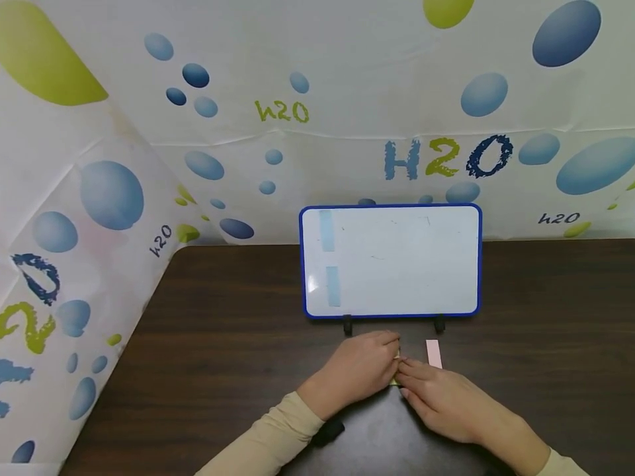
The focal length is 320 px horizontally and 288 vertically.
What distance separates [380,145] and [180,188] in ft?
1.235

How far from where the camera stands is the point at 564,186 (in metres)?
0.488

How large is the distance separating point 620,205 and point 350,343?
0.621 metres

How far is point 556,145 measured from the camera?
43.1cm

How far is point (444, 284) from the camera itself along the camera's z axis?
50.1cm

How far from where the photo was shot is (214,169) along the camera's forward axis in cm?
52.8

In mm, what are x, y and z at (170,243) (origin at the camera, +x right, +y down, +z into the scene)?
(-298, 12, 709)

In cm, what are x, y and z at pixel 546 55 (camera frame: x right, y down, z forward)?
(26.8, -23.8, 33.6)

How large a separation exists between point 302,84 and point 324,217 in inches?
8.38

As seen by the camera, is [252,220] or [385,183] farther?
[252,220]

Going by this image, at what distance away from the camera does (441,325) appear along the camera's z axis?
1.684 ft

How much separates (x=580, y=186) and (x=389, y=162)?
34.0cm

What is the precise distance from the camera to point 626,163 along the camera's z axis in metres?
0.439

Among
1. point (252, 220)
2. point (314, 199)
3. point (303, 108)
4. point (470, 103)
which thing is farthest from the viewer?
point (252, 220)

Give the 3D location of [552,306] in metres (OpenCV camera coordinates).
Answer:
(0.413, 0.135, 0.506)

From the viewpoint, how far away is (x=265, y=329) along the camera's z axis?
1.858ft

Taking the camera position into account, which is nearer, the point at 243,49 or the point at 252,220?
the point at 243,49

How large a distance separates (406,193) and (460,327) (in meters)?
0.274

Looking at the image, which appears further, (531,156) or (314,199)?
(314,199)

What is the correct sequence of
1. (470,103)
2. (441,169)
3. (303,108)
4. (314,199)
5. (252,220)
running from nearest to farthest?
(470,103)
(303,108)
(441,169)
(314,199)
(252,220)

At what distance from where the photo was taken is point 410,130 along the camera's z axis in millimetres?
439

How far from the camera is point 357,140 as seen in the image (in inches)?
18.66

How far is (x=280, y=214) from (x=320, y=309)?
0.691ft
